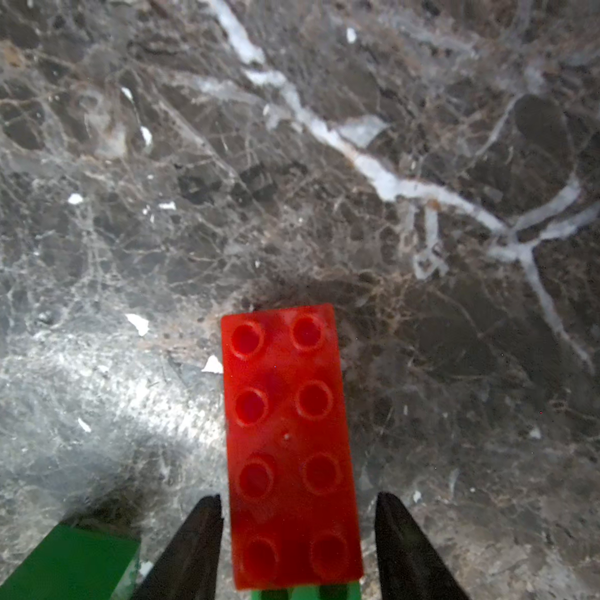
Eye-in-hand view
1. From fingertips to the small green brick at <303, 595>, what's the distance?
Around 0.7 inches, I'd say.
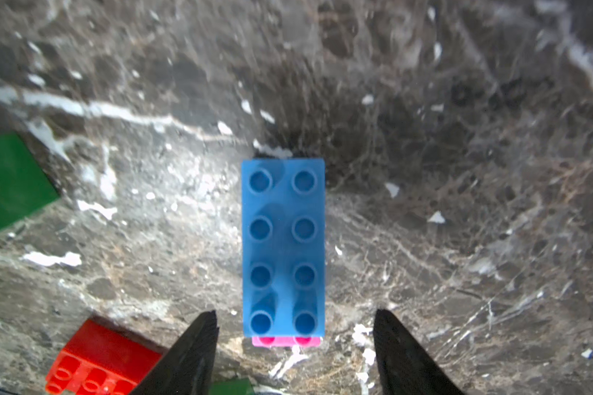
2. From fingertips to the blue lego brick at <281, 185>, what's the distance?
Around 2.0 inches, I'd say.
